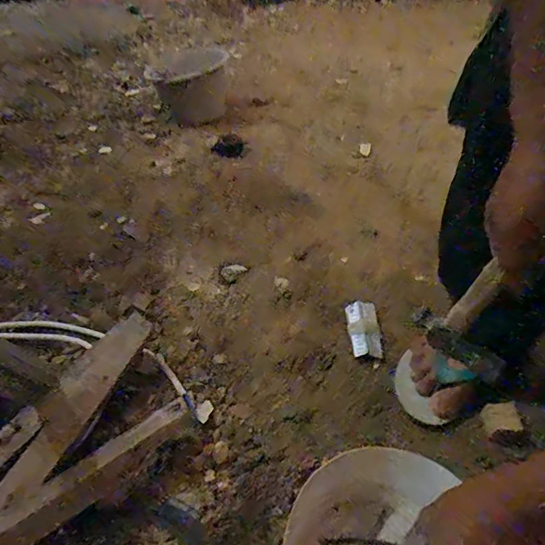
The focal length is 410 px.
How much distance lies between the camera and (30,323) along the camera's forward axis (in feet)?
2.27

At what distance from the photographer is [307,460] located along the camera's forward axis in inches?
21.87

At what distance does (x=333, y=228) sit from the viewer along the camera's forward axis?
86.7 cm

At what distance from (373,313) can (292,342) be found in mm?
149

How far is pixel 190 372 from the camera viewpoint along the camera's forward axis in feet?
2.07

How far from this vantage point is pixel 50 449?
1.699ft

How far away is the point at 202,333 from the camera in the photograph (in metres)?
0.70

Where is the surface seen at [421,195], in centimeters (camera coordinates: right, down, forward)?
(29.7, -15.2, 82.3)

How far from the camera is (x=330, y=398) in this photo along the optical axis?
24.39 inches

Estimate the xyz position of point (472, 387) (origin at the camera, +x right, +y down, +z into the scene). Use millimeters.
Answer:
(284, 164, 589)

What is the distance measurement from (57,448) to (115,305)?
31.0 cm

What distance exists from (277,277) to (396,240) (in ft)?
0.82

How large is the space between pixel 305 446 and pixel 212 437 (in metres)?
0.13

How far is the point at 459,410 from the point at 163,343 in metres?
0.46

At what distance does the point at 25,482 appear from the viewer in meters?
0.49

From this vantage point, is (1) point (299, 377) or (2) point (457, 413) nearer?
(2) point (457, 413)

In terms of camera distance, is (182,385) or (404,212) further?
(404,212)

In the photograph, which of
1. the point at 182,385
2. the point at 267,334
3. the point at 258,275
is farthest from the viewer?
the point at 258,275

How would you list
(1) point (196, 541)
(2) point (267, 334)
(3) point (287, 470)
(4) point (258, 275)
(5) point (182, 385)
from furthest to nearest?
1. (4) point (258, 275)
2. (2) point (267, 334)
3. (5) point (182, 385)
4. (3) point (287, 470)
5. (1) point (196, 541)

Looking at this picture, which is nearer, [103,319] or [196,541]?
[196,541]

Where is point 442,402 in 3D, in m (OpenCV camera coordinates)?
(0.243, 0.185, 0.592)

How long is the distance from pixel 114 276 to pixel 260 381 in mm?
344

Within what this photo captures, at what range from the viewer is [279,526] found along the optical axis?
496mm
